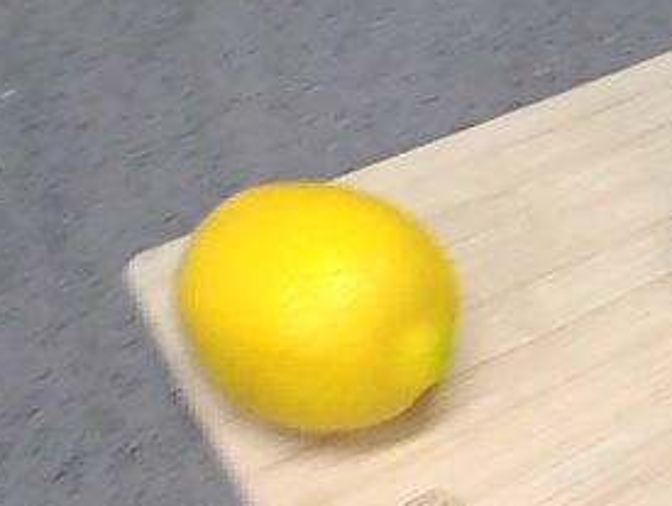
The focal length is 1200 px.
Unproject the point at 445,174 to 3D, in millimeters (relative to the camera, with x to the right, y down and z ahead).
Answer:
(39, -28, 426)

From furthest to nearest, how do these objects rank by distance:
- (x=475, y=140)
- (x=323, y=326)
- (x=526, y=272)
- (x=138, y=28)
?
1. (x=138, y=28)
2. (x=475, y=140)
3. (x=526, y=272)
4. (x=323, y=326)

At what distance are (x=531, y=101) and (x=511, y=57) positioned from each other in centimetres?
3.0

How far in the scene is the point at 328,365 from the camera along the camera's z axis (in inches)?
12.00

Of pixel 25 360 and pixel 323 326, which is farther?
pixel 25 360

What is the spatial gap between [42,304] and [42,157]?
77 mm

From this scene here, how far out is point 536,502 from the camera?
0.326 meters

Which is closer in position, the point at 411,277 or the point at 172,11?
the point at 411,277

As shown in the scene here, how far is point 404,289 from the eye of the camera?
307mm

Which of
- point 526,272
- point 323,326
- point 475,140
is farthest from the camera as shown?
point 475,140

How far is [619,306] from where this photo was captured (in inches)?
14.79

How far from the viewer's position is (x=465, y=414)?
0.349m

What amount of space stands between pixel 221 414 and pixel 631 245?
5.78 inches

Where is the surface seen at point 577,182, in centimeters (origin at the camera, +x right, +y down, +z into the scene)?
(8.5, -2.5, 42.0)

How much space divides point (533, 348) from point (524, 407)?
23 millimetres

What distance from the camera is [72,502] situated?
35.9 cm

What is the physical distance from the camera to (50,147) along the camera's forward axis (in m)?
0.475

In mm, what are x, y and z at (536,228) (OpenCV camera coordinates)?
(68, -8, 404)

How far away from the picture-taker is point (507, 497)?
0.328 meters

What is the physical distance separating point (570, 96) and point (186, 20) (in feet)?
0.575

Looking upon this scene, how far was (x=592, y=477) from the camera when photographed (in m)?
0.331

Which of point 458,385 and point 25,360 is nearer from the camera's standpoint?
point 458,385
